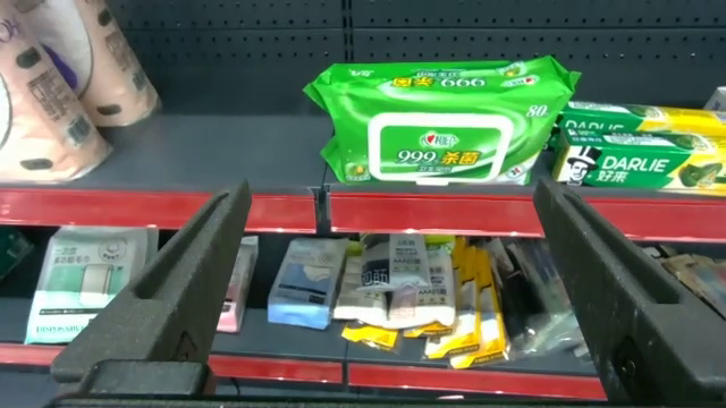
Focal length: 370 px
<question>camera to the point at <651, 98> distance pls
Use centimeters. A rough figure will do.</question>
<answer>~49 cm.</answer>
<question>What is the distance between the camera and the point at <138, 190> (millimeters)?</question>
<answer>~388 mm.</answer>
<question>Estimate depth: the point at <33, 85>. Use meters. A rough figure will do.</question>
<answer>~0.34 m.</answer>
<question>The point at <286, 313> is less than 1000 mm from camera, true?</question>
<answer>Yes.</answer>
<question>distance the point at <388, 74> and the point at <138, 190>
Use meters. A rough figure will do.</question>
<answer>~0.28 m.</answer>
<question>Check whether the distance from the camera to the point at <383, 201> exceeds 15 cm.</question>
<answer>Yes.</answer>
